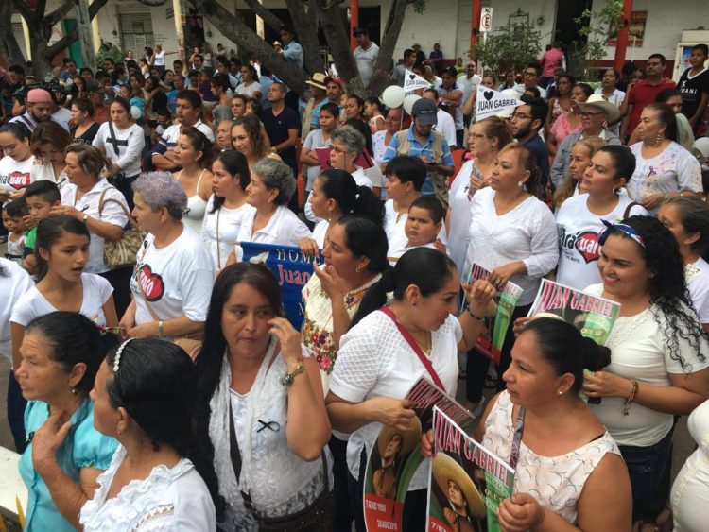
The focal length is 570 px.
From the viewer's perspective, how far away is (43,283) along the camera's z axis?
320 centimetres

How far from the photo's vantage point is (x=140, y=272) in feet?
11.2

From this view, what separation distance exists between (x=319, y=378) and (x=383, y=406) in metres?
0.27

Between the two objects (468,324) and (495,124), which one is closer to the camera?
(468,324)

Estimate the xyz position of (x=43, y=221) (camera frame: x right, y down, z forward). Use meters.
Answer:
(-1.79, -0.26, 3.30)

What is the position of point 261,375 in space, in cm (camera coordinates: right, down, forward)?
(-35, 41, 216)

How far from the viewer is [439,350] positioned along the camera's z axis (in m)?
2.45

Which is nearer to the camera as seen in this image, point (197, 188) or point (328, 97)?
point (197, 188)

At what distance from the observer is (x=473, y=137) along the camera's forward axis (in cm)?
475

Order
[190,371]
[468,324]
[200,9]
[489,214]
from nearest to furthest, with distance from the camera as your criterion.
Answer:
[190,371] < [468,324] < [489,214] < [200,9]

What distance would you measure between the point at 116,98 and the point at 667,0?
21084 millimetres

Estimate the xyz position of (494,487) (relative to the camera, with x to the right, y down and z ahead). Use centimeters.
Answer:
(43, 68, 177)

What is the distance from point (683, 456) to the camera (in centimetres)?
377

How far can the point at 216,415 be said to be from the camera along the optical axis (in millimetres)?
2115

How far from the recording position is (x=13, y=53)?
15664mm

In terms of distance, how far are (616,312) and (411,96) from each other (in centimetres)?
519

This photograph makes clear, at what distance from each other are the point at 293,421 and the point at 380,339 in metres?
0.49

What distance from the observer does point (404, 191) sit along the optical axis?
4172mm

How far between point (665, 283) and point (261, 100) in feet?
27.7

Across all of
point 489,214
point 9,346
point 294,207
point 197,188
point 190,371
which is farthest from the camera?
point 294,207

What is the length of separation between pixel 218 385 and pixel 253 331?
0.83 feet

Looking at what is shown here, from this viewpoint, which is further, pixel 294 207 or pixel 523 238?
pixel 294 207

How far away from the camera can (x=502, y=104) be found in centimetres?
557
